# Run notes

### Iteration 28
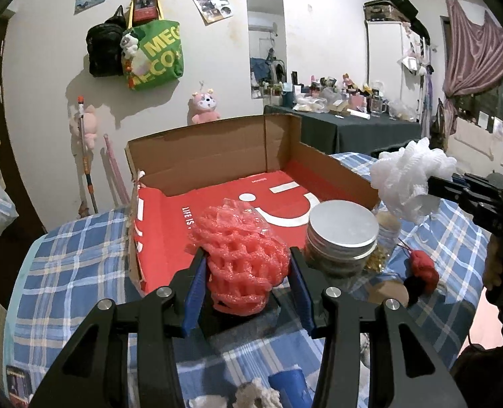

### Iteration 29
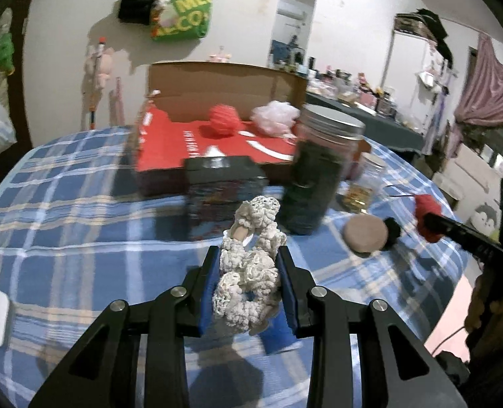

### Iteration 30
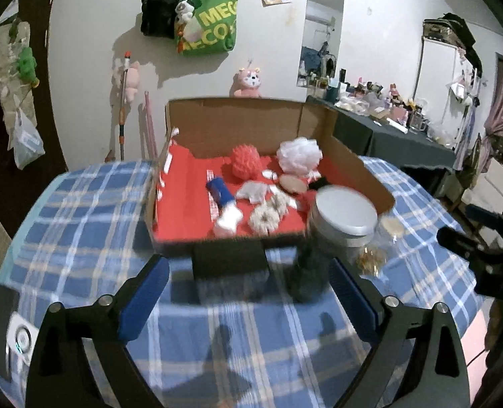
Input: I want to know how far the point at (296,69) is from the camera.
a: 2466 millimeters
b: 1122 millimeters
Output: b: 1122 millimeters
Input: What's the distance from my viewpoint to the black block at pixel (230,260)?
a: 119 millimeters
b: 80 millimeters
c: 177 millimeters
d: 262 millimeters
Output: c: 177 millimeters
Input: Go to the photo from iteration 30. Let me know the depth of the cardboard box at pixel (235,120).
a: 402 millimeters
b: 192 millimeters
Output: a: 402 millimeters
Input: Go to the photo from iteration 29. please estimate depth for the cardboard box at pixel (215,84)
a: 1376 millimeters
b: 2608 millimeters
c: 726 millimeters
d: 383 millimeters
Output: d: 383 millimeters
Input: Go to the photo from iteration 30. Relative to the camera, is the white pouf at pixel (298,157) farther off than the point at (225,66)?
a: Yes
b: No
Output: b: No
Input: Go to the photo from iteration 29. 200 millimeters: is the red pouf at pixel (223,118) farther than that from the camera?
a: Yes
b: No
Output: a: Yes
